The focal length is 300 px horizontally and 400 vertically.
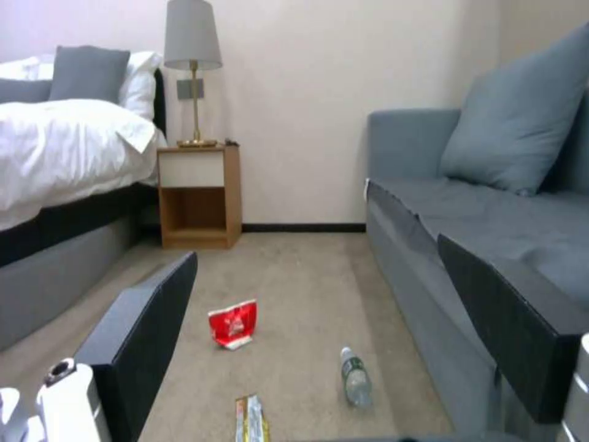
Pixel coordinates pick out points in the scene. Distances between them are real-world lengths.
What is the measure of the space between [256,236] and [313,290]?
789 millimetres

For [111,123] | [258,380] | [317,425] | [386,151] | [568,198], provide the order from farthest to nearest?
[386,151]
[111,123]
[568,198]
[258,380]
[317,425]

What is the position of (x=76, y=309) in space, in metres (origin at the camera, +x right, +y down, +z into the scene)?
(-0.814, 0.258, 1.122)

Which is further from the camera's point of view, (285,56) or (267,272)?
(285,56)

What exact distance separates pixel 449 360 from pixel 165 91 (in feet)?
6.323

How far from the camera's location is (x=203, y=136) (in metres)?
1.960

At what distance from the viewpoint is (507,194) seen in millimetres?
1041

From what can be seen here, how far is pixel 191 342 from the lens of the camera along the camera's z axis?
0.921 metres

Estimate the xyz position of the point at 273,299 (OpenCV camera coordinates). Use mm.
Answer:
(-79, 239, 1167)

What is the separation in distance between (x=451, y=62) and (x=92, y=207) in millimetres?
1979

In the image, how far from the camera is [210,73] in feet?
6.249

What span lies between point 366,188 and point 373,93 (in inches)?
21.87

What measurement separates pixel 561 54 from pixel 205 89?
1.739 m

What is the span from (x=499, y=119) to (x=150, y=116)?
5.900 ft

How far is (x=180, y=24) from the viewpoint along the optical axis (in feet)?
5.080

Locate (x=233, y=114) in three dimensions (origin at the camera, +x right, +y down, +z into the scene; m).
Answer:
(-0.386, -0.493, 1.930)

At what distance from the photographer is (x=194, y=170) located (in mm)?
1653

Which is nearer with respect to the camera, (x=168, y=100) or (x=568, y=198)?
(x=568, y=198)

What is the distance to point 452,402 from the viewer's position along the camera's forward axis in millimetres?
612

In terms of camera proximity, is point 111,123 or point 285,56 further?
point 285,56

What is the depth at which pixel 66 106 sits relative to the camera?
1.363 meters

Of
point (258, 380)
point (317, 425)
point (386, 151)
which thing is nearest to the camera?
point (317, 425)

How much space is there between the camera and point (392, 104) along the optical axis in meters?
1.850
